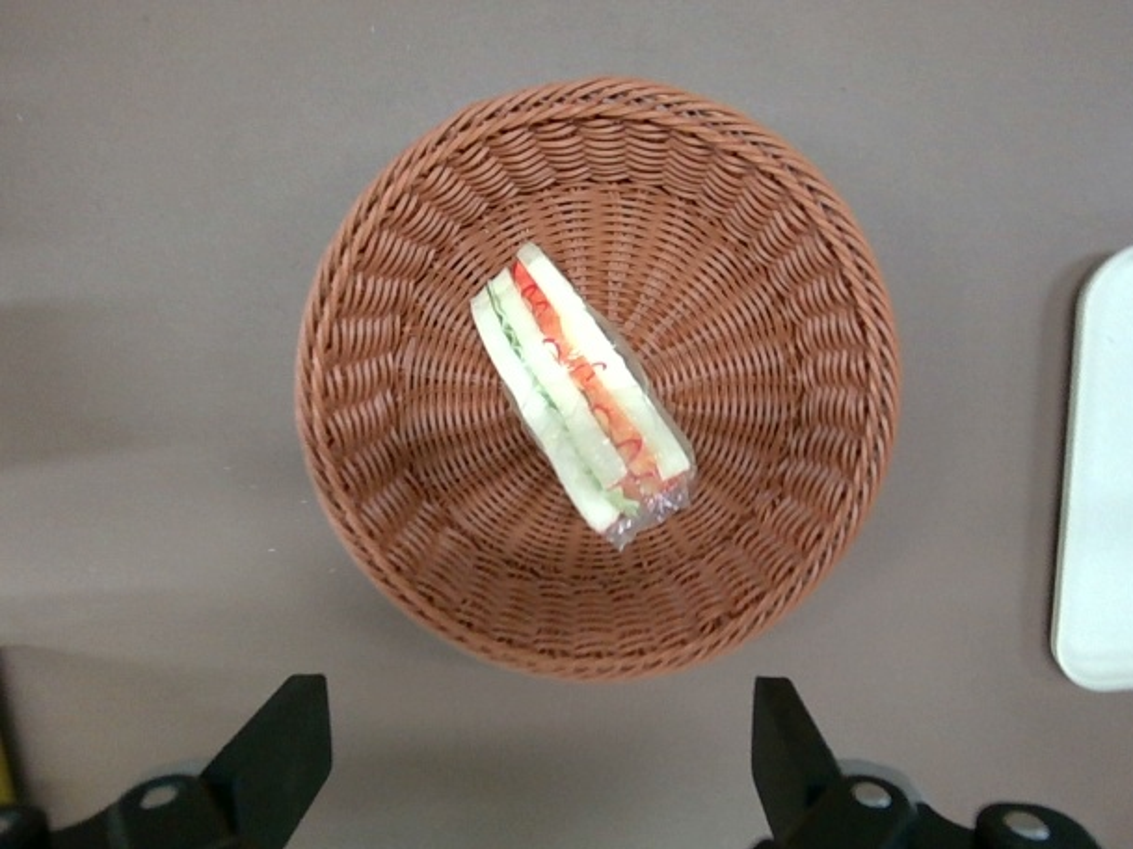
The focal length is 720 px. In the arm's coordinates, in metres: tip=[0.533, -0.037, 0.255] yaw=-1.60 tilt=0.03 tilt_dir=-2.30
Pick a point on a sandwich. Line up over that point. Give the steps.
Sandwich: pixel (581, 395)
Spot straight below the gripper: (565, 466)
Offset right in the picture ≈ 0.009 m
Offset up in the picture ≈ 0.051 m
Picture right, in the arm's axes = (cos(yaw), sin(yaw)) = (cos(-1.60), sin(-1.60)) = (-0.029, -1.000)
Picture up, in the arm's axes = (-sin(yaw), cos(yaw)) = (1.000, -0.029)
Move = offset right · picture right + offset up · picture up = 0.009 · (-0.029, -1.000) + 0.051 · (1.000, -0.029) = (0.051, -0.010) m
New position = tip + move = (0.533, -0.037) + (0.051, -0.010) = (0.584, -0.047) m
Distance to move = √(0.051² + (-0.010)²) = 0.052 m
Lined up already (within 0.02 m)? 0.052 ≥ 0.02, so no
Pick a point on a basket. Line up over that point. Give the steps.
Basket: pixel (793, 242)
Spot straight below the gripper: (565, 466)
Offset right in the picture ≈ 0.114 m
Offset up in the picture ≈ 0.118 m
Picture right, in the arm's axes = (cos(yaw), sin(yaw)) = (cos(-1.60), sin(-1.60)) = (-0.029, -1.000)
Picture up, in the arm's axes = (-sin(yaw), cos(yaw)) = (1.000, -0.029)
Move = offset right · picture right + offset up · picture up = 0.114 · (-0.029, -1.000) + 0.118 · (1.000, -0.029) = (0.115, -0.117) m
New position = tip + move = (0.533, -0.037) + (0.115, -0.117) = (0.648, -0.154) m
Distance to move = √(0.115² + (-0.117)²) = 0.164 m
Lined up already (within 0.02 m)? 0.164 ≥ 0.02, so no
